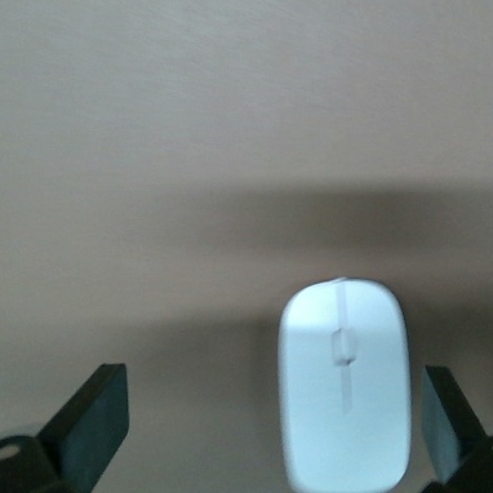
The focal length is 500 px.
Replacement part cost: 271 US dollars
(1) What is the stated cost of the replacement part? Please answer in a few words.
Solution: 271 US dollars
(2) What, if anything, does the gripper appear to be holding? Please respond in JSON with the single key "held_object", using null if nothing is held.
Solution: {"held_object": null}
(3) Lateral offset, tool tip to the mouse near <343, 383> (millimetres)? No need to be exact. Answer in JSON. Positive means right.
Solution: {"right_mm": 27}
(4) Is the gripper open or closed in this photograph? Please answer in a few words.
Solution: The gripper is open.
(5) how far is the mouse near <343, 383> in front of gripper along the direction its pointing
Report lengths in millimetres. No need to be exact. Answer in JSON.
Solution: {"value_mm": 62}
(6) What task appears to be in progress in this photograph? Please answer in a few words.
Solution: Apparently reaching for a computer mouse.
